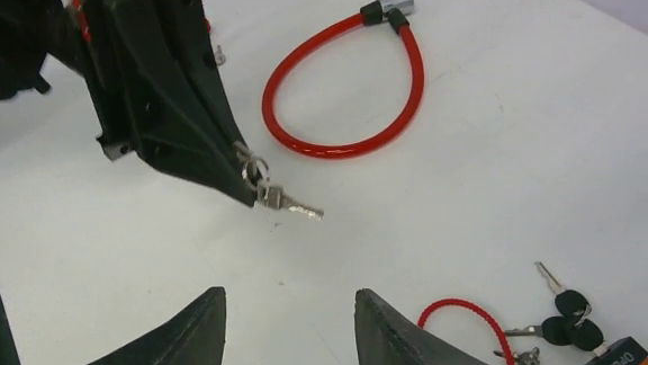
depth at the key at (572, 304): 33.7 centimeters
the key at (572, 304) offset from gripper (L/R): 21.6 centimeters to the right
